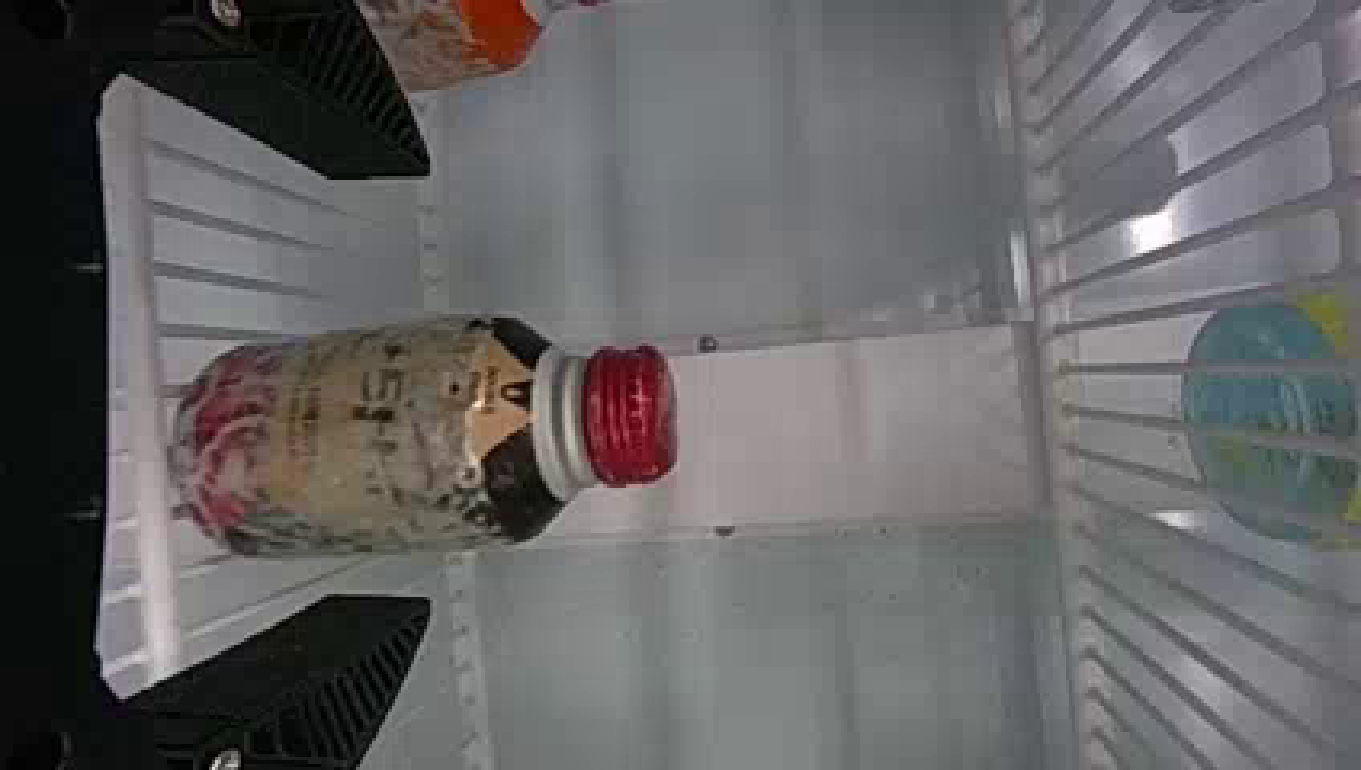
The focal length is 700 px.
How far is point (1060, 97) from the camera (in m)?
0.274
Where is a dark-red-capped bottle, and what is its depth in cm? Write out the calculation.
Pixel: (370, 437)
Edges: (173, 447), (676, 421)
Span in pixels = √((676 - 173)² + (447 - 421)²) = 504 px
True span ≈ 13.3 cm
Distance = focal length × true span / span in pixels = 700 × 13.3 / 504 = 18.5 cm
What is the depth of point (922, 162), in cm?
32.3
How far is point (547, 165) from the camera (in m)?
0.356
